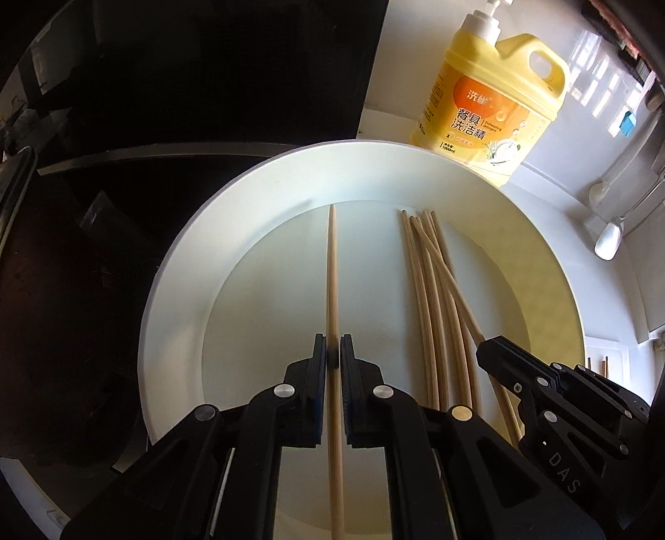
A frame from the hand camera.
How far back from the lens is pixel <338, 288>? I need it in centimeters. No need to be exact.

The depth is 17 centimeters.

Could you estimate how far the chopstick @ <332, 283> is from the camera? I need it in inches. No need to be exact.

I'd say 6 inches.

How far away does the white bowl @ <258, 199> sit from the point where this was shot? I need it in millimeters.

About 153 millimeters.

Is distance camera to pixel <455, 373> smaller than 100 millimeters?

no

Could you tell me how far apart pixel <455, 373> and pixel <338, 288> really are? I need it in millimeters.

Around 103 millimeters.

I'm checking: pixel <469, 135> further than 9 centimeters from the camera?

yes

